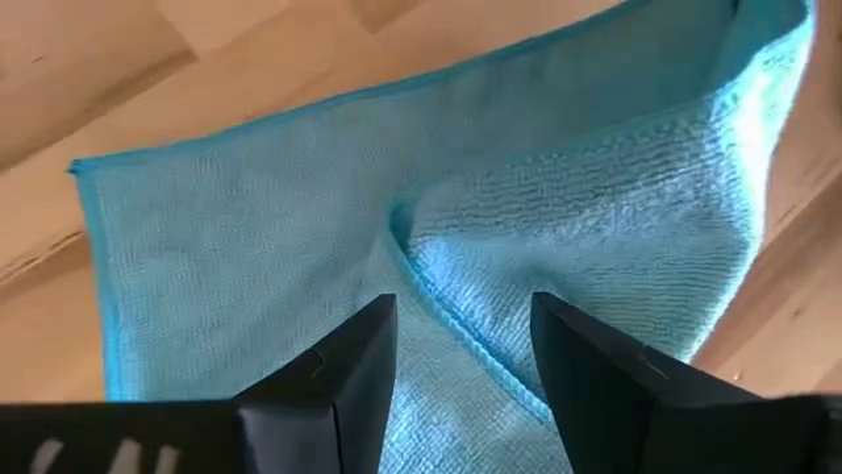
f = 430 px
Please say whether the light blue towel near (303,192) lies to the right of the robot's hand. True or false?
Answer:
False
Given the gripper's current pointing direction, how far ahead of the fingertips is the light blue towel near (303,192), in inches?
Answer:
I'd say 3.0 in.
